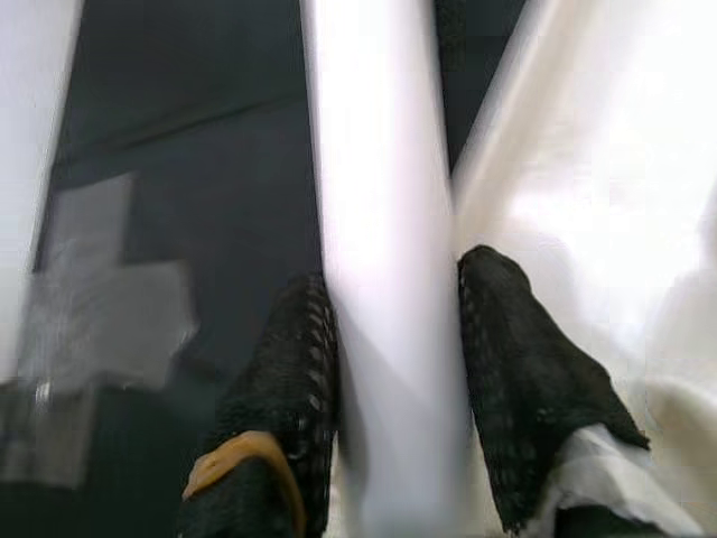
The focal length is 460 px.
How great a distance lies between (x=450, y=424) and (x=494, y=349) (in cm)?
1.7

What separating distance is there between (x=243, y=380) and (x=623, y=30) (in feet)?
0.410

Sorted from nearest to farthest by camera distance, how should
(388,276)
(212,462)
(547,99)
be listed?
(212,462), (388,276), (547,99)

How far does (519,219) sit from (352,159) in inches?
1.88

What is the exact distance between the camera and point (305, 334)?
0.234ft

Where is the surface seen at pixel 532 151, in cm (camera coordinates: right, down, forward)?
(4.6, -3.0, 12.0)

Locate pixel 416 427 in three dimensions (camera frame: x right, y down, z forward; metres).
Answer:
(0.010, 0.027, 0.075)

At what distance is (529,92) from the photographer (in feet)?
0.406

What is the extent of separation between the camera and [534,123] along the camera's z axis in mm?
122

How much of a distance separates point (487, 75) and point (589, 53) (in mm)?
26

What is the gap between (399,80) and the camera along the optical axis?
0.327ft

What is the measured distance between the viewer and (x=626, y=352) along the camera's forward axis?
0.329 ft

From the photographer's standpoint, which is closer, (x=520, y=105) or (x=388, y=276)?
(x=388, y=276)

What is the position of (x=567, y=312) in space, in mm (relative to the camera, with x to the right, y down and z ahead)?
(48, 11, 103)

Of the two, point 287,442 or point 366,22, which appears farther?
point 366,22

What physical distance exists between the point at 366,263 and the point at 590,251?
5.9cm

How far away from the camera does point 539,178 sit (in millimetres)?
116

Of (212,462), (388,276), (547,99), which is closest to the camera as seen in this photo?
(212,462)

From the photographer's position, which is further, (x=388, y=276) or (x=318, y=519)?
(x=388, y=276)

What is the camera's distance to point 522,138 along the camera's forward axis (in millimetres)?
122

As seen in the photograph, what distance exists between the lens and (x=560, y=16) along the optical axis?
124 mm

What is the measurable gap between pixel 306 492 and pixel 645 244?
0.306ft

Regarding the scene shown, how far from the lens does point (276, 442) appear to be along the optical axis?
0.057 metres
